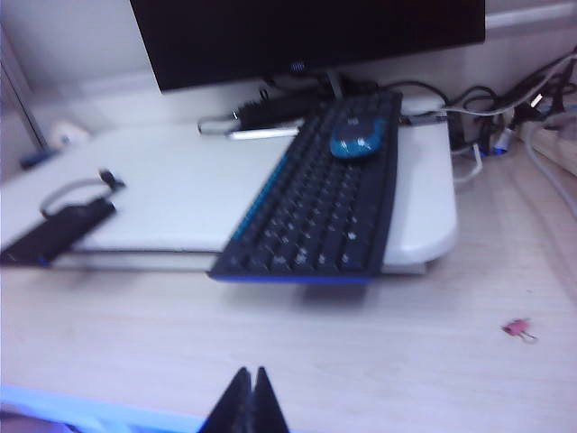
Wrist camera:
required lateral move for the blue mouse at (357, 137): Right.
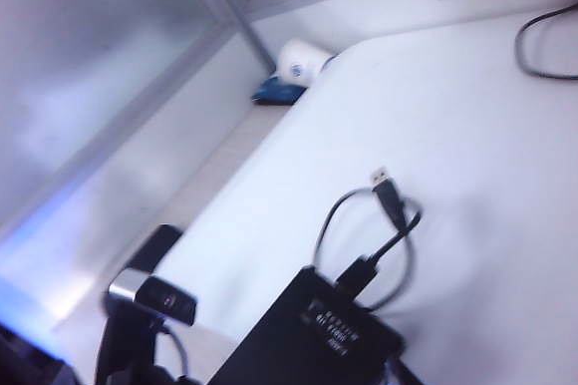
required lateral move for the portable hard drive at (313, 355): Right.
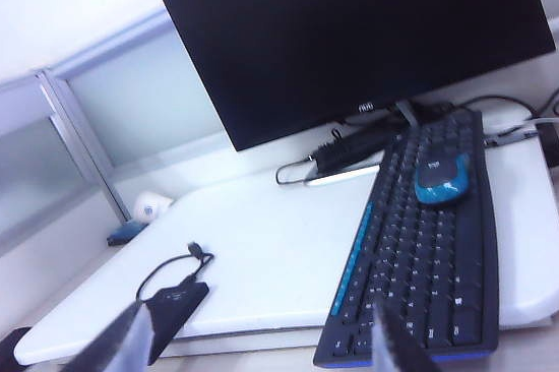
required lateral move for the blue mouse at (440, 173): Right.
